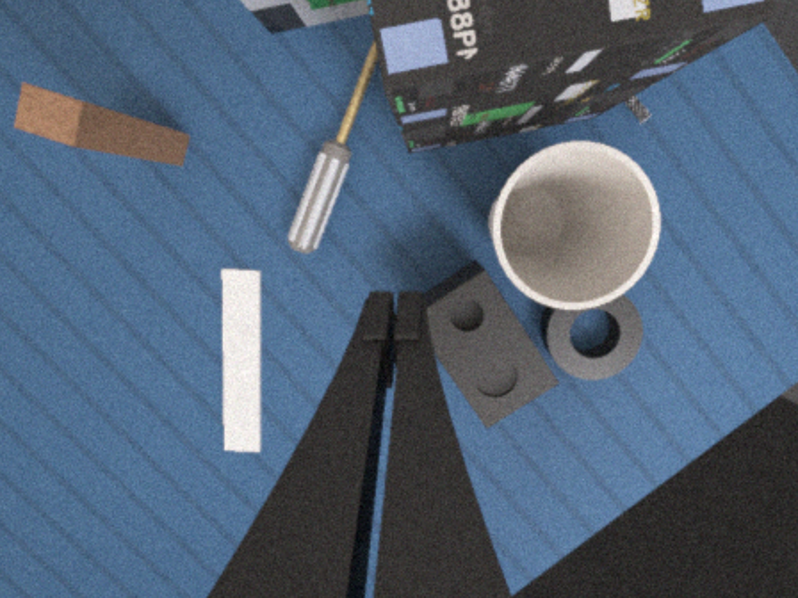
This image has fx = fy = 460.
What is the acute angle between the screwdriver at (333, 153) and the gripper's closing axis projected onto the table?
67 degrees
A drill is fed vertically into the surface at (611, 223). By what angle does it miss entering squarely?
84 degrees
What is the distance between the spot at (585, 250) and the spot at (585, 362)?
8.0 cm
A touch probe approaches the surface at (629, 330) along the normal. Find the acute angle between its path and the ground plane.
88 degrees
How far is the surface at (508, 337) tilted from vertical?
90 degrees
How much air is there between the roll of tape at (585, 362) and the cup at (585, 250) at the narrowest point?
2.4 cm
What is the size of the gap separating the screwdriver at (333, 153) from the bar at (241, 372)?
2.9 cm
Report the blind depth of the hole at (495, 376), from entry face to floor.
0.4 cm
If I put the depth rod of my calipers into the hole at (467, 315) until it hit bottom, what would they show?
0.8 cm
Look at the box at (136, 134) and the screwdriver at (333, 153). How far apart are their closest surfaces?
7.8 cm
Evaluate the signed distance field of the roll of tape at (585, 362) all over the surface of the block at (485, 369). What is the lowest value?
0.6 cm
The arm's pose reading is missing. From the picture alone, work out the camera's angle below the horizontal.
78 degrees
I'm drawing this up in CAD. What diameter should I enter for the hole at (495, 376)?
2.4 cm
